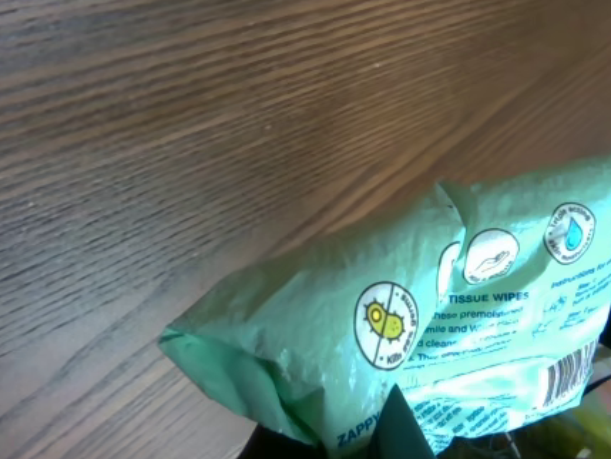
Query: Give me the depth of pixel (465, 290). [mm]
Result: 86 mm
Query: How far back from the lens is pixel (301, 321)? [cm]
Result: 6.5 cm
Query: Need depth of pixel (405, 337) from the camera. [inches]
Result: 2.8 in
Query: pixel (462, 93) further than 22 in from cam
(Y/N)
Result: N
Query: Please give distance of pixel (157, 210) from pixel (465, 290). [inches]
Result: 4.6 in
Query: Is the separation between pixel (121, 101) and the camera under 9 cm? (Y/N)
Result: N
